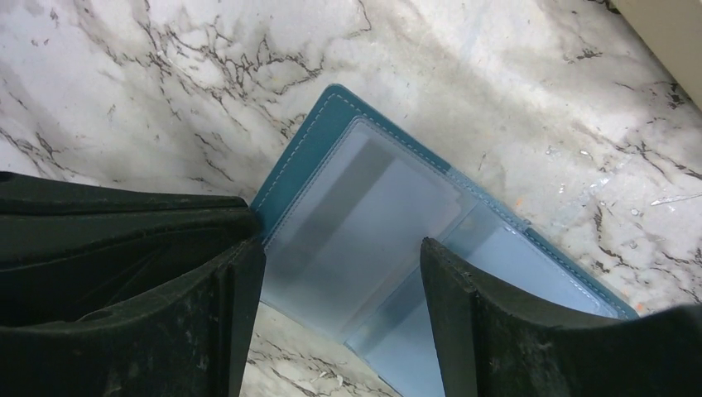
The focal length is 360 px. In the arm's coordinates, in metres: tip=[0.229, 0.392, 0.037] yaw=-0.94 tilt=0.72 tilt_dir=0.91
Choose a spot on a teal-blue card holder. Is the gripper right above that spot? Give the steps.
Teal-blue card holder: pixel (364, 223)
Spot straight below the gripper: (343, 242)
Error right in the image: about 0.009 m
Error up in the image: about 0.009 m
Image right, in the arm's axes = (cos(yaw), sin(yaw)) = (cos(-0.94), sin(-0.94)) = (0.590, -0.808)
Image up, in the arm's axes = (-sin(yaw), cos(yaw)) = (0.808, 0.590)
Move = error right * image right + error up * image up = 0.009 * (0.590, -0.808) + 0.009 * (0.808, 0.590) = (0.013, -0.002) m
Goal = tip + move = (0.229, 0.392) + (0.013, -0.002) = (0.242, 0.390) m
Length of the move = sqrt(0.013^2 + (-0.002)^2) = 0.013 m
Lined up (within 0.02 m)? 0.013 < 0.02, so yes
